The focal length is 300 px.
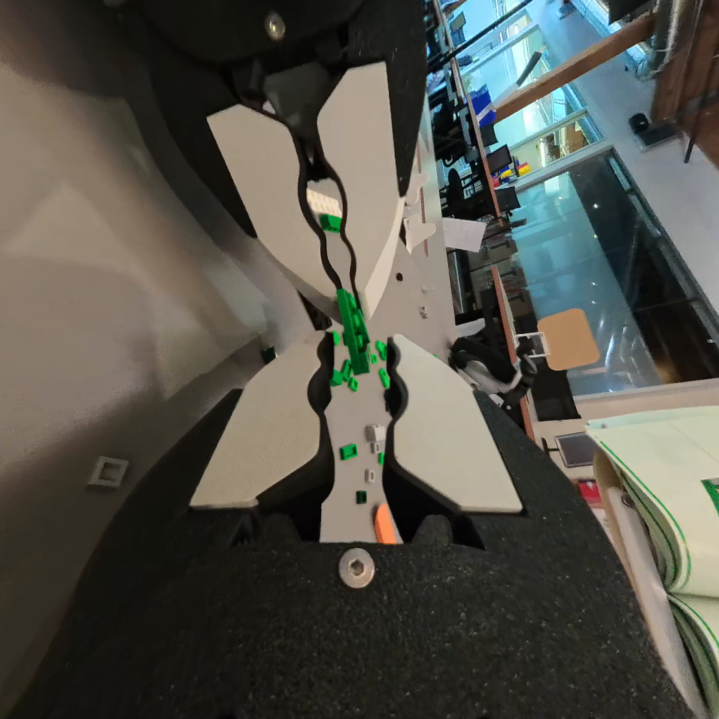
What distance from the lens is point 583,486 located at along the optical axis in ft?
6.268

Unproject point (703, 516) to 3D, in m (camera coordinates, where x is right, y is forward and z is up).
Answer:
(0.304, 0.266, -0.139)

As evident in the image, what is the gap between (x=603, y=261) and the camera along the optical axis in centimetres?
393.0

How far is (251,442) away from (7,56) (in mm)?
146

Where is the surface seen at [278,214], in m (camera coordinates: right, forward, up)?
(-0.032, 0.119, 0.057)

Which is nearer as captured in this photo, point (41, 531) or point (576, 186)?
point (41, 531)

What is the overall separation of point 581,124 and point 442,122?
3145mm

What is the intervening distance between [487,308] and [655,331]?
2.786 metres

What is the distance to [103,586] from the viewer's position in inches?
1.98

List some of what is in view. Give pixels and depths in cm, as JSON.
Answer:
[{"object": "green assembly", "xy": [354, 342], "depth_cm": 12.3}, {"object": "table", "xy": [350, 412], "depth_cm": 21.5}]

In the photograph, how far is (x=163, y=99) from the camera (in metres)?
0.102

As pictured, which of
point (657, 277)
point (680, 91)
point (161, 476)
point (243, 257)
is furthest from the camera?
point (680, 91)

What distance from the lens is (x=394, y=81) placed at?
0.102 m

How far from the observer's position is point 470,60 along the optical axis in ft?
15.786

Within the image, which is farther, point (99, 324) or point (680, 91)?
point (680, 91)

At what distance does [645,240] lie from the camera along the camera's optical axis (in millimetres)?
3738

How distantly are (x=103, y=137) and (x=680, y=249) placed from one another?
16.704 ft

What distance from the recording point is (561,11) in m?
4.818
